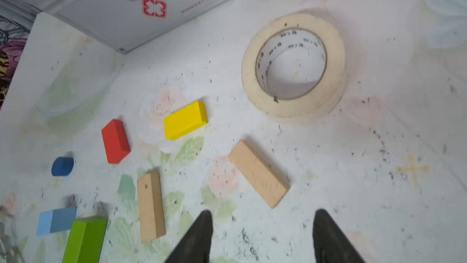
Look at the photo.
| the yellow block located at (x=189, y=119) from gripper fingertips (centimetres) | 21.5 |
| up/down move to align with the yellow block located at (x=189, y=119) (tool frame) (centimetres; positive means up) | -5.9 |
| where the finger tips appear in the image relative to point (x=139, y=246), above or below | above |
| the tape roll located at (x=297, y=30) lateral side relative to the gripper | right |
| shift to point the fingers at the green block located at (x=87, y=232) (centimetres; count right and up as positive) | -23.3, -18.1 |
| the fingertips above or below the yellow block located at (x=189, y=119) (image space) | below |
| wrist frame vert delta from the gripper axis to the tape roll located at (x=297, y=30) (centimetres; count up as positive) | 4.8 |
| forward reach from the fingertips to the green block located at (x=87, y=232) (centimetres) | 11.7 |
